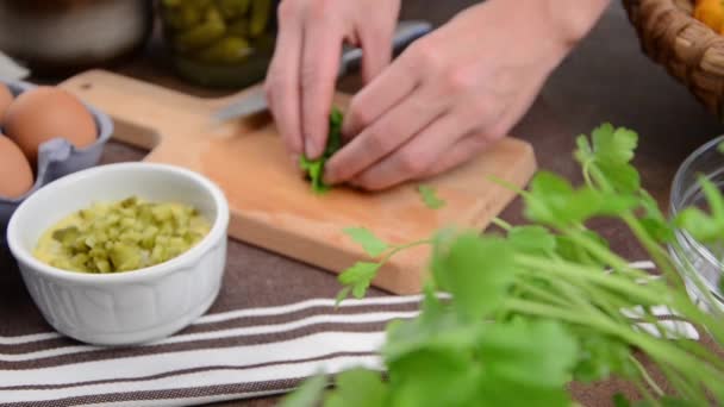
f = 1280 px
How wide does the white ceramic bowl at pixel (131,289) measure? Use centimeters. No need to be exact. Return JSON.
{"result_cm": 10}
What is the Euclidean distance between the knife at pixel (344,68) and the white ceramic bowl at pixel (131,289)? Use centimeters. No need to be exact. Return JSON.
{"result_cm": 26}
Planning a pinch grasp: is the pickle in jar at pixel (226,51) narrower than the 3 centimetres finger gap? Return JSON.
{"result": true}
